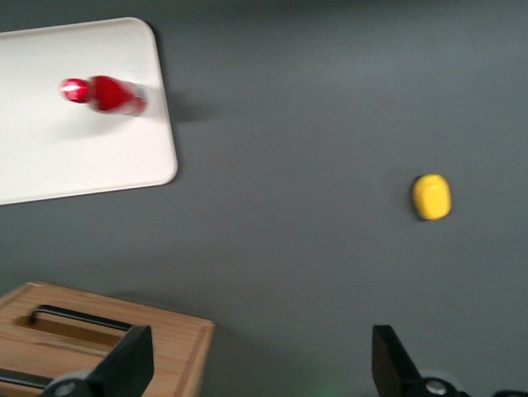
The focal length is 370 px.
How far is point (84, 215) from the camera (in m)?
0.650
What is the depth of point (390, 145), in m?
0.641
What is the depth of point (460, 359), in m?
0.738
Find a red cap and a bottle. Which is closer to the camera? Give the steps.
Red cap: at (76, 89), depth ≈ 42.7 cm
Bottle: at (108, 94), depth ≈ 47.7 cm
Compare the depths: 42.7 < 47.7
Answer: red cap
